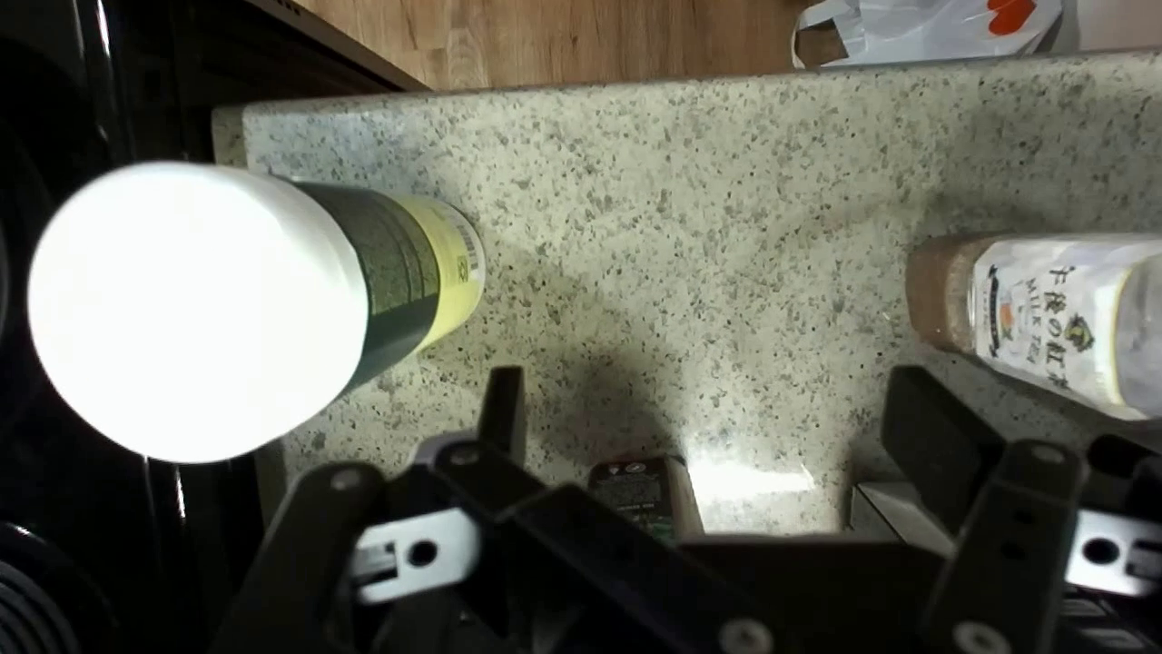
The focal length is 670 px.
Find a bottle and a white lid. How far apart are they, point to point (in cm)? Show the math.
Bottle: at (1038, 302), depth ≈ 24.9 cm
White lid: at (200, 292), depth ≈ 18.0 cm
Offset across the image ≈ 27.3 cm
Depth offset = 24.9 − 18.0 = 6.9 cm
Straight-line distance = √(offset across the image² + depth offset²) = √(27.3² + 6.9²) = 28.2 cm
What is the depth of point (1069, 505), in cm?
9.8
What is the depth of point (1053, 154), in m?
0.360
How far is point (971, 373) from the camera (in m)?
0.381
